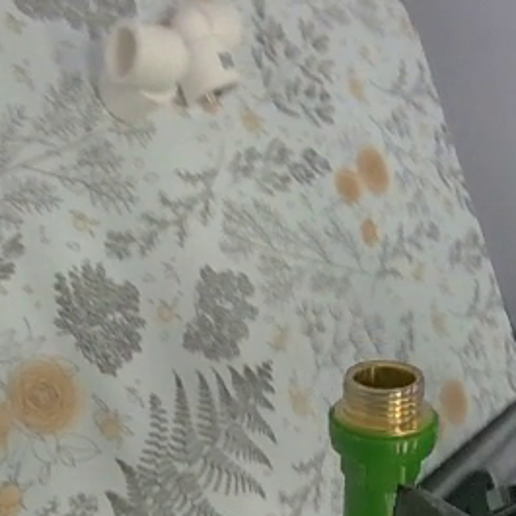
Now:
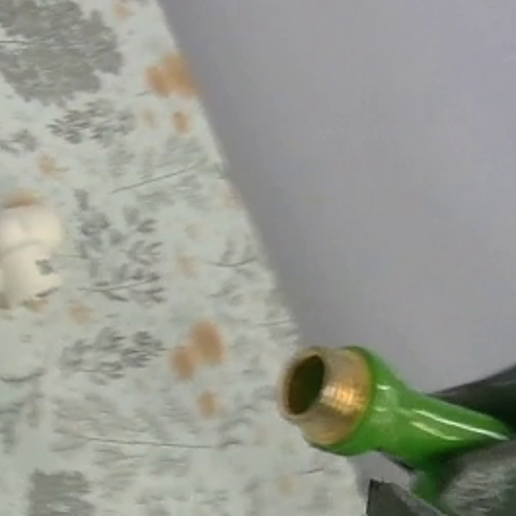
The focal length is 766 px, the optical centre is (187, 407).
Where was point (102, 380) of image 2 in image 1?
[270, 190]
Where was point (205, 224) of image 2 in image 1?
[379, 48]
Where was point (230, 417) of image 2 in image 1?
[391, 248]
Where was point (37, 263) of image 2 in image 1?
[219, 56]
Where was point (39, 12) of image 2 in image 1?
out of view
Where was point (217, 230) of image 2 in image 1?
[390, 56]
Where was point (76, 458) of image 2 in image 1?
[243, 261]
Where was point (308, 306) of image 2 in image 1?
[477, 148]
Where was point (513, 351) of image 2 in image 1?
out of view
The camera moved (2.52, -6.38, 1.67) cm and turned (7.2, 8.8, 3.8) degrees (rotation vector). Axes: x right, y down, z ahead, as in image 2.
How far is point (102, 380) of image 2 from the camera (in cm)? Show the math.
In image 1: (270, 190)
Lens distortion: small
Without the rotation = (270, 190) rotated by (-7.2, -8.8, -3.8) degrees = (140, 291)
Disparity in y = 291 − 380 = -89 px
Pixels from centre = 291 − 407 = -116 px
Depth = (focal length × move down − pixels from centre × move ahead) ÷ disparity = (766 × (-6.38) − (-116) × 1.67) ÷ (-89) = (-4887.08 − (-193.72)) ÷ (-89) = -4693.36 ÷ (-89) = 52.7 cm
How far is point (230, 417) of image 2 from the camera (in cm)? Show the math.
In image 1: (391, 248)
Lens distortion: small
Without the rotation = (391, 248) rotated by (-7.2, -8.8, -3.8) degrees = (259, 341)
Disparity in y = 341 − 417 = -76 px
Pixels from centre = 341 − 407 = -66 px
Depth = (focal length × move down − pixels from centre × move ahead) ÷ disparity = (766 × (-6.38) − (-66) × 1.67) ÷ (-76) = (-4887.08 − (-110.22)) ÷ (-76) = -4776.86 ÷ (-76) = 62.9 cm
